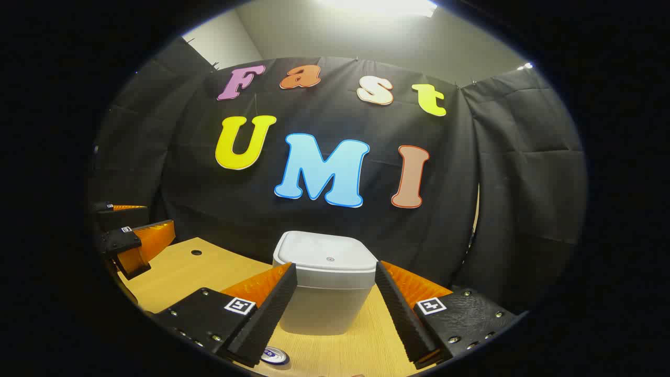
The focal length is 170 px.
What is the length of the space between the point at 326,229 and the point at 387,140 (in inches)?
19.26

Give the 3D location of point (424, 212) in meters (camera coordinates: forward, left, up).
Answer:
(0.682, -0.393, -0.100)

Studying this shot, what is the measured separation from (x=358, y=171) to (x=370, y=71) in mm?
661

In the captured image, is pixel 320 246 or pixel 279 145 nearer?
pixel 320 246

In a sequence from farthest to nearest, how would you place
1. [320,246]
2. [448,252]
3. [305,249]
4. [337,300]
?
[448,252]
[320,246]
[305,249]
[337,300]

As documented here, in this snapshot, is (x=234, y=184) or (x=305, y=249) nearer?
(x=305, y=249)

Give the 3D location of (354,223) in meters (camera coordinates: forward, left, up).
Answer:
(0.671, -0.068, -0.139)

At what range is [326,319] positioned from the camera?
251 mm

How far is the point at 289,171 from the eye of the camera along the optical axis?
631mm

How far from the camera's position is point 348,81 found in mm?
660

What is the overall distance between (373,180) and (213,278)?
76.0 cm

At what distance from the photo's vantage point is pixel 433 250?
2.154 ft

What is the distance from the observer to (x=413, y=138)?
66.2cm

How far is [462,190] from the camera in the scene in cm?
62.2

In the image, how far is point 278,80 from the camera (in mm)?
653

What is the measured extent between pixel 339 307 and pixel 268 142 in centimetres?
69.9

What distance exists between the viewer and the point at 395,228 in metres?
0.683

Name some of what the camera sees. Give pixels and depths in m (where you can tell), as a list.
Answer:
- white desktop bin (327, 293): 0.239 m
- pop can (275, 357)
